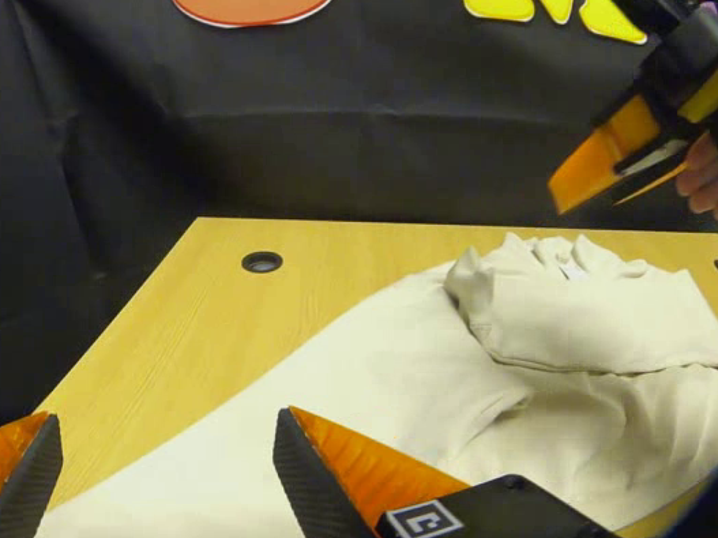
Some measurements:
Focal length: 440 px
### How much farther from the camera is pixel x=160, y=354 than pixel x=36, y=439?
a. 269 mm
b. 149 mm
c. 82 mm
a. 269 mm

### How much farther from the camera is pixel x=51, y=333 than pixel x=259, y=81?
a. 122 mm
b. 210 mm
c. 70 mm
a. 122 mm

### How much farther from the camera is pixel x=6, y=172 than pixel x=429, y=514?
a. 704 mm
b. 1137 mm
c. 435 mm
d. 1837 mm
c. 435 mm

